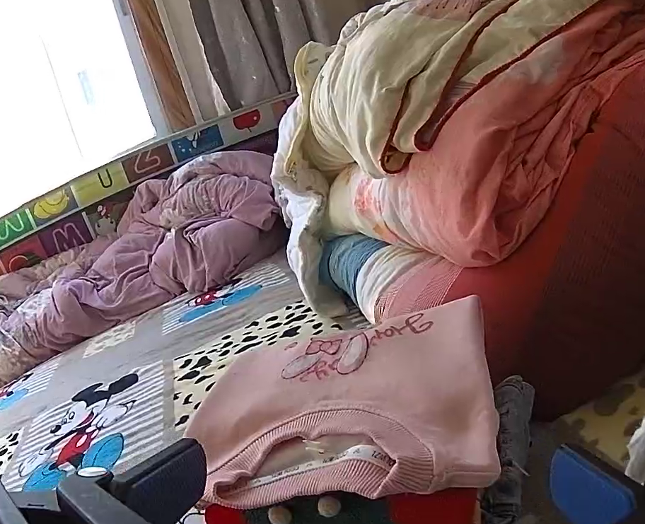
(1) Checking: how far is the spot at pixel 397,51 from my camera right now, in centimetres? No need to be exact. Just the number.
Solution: 51
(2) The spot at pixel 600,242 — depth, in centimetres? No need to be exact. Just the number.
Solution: 39
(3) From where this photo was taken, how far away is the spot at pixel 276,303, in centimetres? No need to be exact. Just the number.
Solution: 98
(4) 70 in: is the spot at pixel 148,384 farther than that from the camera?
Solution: No.
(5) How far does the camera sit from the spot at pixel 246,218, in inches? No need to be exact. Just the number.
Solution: 53
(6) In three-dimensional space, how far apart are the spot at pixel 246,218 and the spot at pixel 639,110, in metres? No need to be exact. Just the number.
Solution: 1.06
